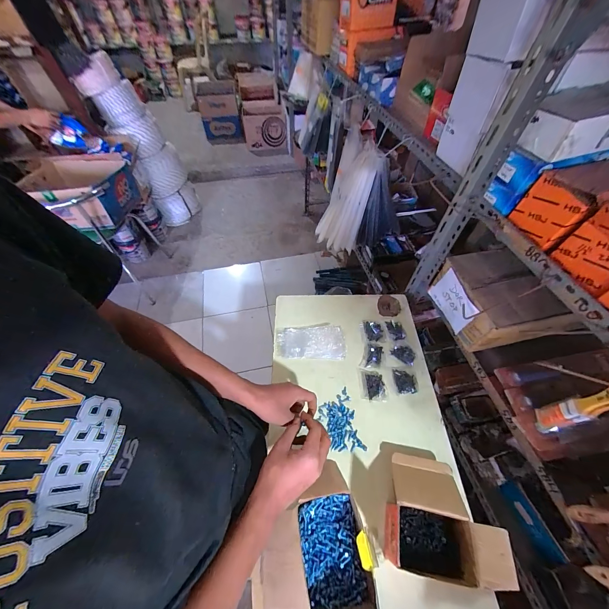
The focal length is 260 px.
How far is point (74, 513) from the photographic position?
0.546 ft

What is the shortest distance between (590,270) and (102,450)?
0.65 metres

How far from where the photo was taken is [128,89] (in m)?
1.49

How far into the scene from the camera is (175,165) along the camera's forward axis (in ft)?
6.29

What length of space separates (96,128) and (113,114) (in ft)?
0.53

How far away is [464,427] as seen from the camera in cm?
76.4

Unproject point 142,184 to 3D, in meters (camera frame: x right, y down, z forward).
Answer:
(-1.038, -0.772, 1.700)

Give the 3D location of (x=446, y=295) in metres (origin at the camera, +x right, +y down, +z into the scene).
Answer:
(0.367, -0.022, 0.683)

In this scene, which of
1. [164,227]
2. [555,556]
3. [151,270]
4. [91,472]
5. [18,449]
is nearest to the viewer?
[18,449]

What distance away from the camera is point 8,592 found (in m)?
0.13

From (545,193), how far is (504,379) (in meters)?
0.39

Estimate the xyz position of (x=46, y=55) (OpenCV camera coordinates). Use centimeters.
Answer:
(-129.3, -124.9, 132.5)

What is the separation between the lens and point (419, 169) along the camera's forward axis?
1229mm

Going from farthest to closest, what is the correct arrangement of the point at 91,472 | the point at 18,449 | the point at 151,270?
1. the point at 151,270
2. the point at 91,472
3. the point at 18,449

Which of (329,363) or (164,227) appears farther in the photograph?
(164,227)

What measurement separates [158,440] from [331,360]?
1.605ft

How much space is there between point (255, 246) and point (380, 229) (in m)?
1.19

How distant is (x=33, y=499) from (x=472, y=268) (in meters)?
0.79

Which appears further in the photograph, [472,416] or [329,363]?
[472,416]

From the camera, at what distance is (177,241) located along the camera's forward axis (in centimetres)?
205.7

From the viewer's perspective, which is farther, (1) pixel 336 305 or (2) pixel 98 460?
(1) pixel 336 305

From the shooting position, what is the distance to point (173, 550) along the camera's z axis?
248 mm

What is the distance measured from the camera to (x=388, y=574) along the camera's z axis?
46.3 cm
